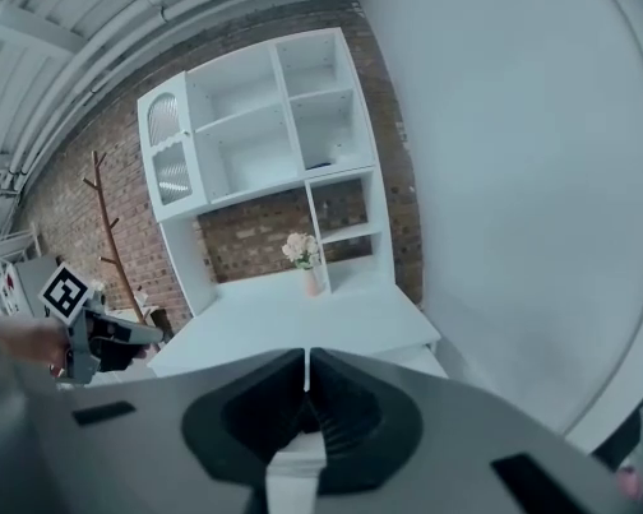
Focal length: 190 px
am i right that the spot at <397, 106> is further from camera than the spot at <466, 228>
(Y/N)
Y.
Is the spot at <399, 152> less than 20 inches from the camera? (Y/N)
N.
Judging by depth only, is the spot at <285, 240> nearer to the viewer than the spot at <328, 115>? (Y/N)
N.
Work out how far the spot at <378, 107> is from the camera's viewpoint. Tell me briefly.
Looks like 36.2 inches.
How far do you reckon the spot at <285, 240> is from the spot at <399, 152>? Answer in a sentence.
The distance is about 33.0 inches.
